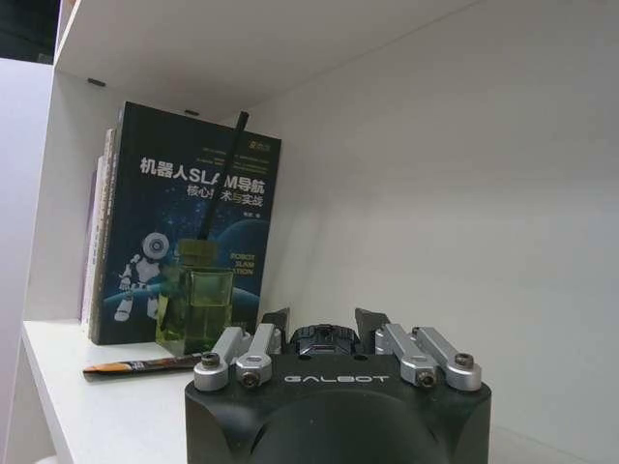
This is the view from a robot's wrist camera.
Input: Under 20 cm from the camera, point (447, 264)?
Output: no
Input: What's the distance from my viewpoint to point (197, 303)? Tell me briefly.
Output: Along the camera's viewing axis, point (197, 303) is 35.9 cm out.
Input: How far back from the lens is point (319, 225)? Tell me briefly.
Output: Point (319, 225) sits 42.1 cm from the camera.
